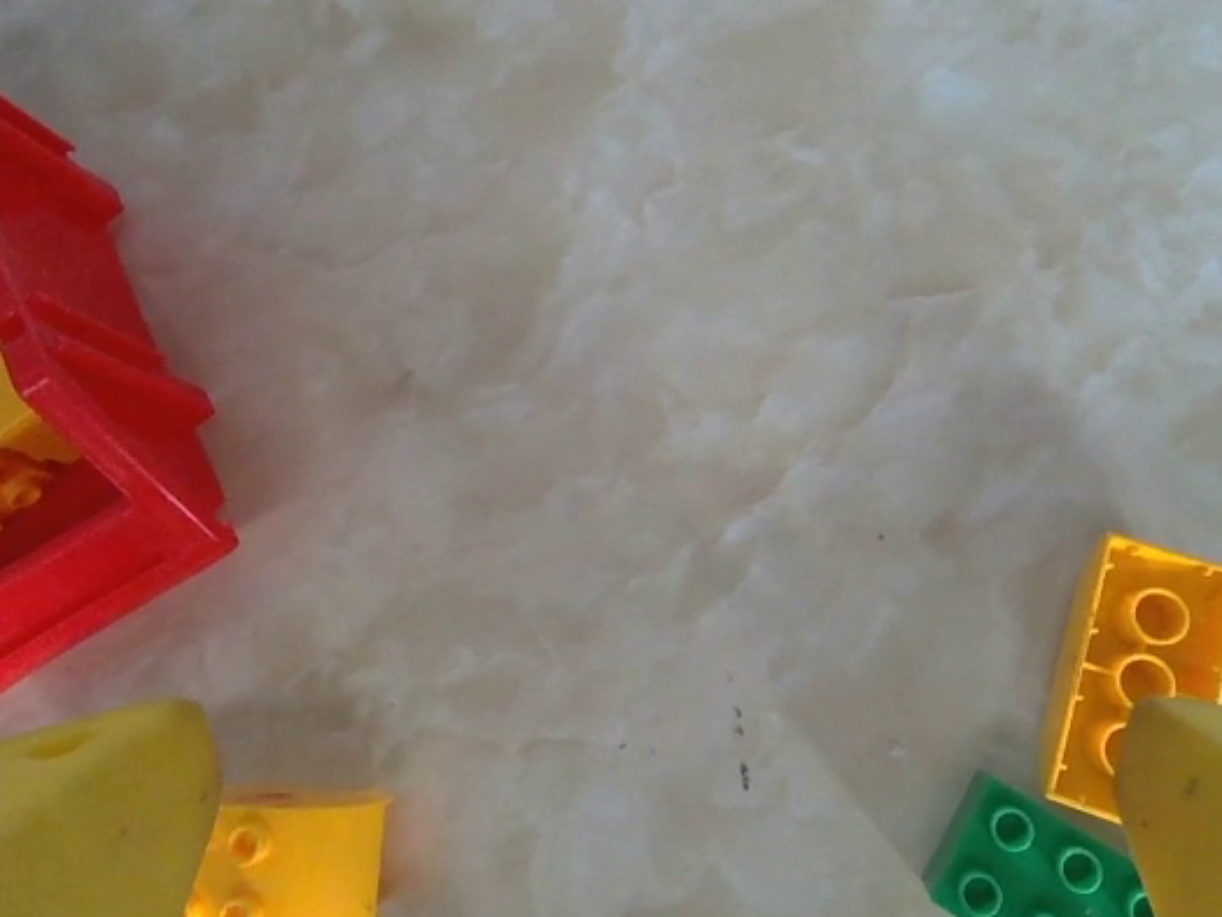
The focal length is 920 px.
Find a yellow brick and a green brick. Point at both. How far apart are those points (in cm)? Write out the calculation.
Yellow brick: at (1153, 624), depth ≈ 22.0 cm
Green brick: at (1038, 885), depth ≈ 20.5 cm
Difference in the image plane ≈ 6.5 cm
Depth difference = 22.0 - 20.5 = 1.5 cm
Total distance = √(difference in the image plane² + depth difference²) = √(6.5² + 1.5²) = 6.7 cm
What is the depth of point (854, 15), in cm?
29.9
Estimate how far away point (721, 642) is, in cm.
25.1
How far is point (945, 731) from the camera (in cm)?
23.6
